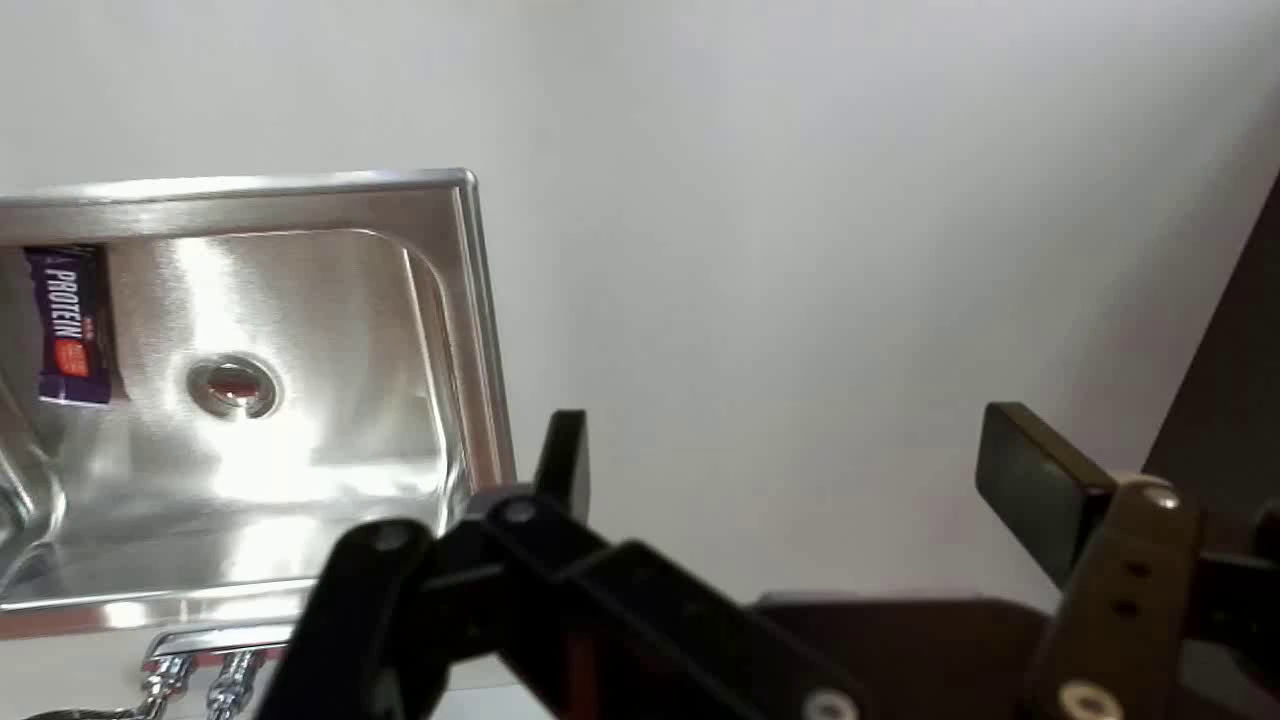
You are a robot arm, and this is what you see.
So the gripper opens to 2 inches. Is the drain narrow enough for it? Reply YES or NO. NO
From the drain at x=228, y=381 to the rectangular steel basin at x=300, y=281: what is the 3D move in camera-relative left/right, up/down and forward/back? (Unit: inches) right 3.2; up 3.1; back 1.7
